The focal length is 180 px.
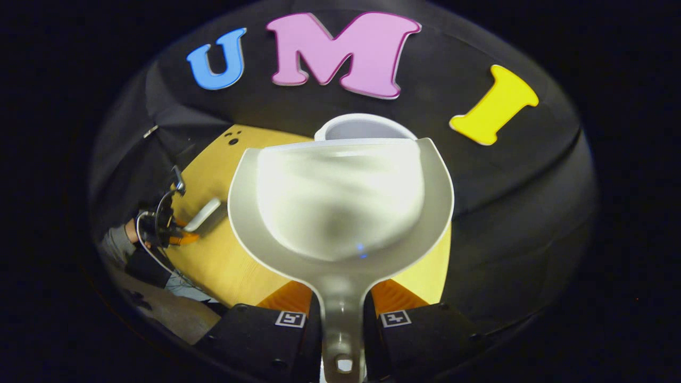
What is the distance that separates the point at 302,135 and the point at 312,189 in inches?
18.89

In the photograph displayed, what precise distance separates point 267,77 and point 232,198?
44.7 cm

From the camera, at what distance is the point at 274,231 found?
159mm

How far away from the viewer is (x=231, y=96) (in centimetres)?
42.1

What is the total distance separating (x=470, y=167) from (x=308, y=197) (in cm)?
50.6

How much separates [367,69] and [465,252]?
25.09 inches

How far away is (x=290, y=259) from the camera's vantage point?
13.5cm

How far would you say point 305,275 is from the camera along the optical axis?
0.11m

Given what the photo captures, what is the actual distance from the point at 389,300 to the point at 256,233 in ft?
0.42

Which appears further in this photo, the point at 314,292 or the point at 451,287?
the point at 451,287

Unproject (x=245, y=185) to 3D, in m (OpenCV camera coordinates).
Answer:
(-0.099, -0.012, 0.155)

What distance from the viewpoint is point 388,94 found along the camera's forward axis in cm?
32.4

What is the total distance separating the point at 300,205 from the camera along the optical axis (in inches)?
6.60

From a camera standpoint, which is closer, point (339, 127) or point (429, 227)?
point (429, 227)

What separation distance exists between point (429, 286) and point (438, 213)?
0.42 m

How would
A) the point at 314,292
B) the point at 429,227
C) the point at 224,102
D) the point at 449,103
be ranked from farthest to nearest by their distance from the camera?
1. the point at 224,102
2. the point at 449,103
3. the point at 429,227
4. the point at 314,292

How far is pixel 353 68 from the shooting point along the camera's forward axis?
10.91 inches

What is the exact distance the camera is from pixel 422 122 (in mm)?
367

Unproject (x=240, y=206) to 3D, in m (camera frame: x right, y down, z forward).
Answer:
(-0.097, 0.011, 0.143)

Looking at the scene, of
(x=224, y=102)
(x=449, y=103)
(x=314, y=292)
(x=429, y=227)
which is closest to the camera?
(x=314, y=292)

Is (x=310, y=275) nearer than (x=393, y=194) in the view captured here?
Yes

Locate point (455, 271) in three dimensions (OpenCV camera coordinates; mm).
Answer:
(359, 269, 396)

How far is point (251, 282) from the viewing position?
1.083 feet
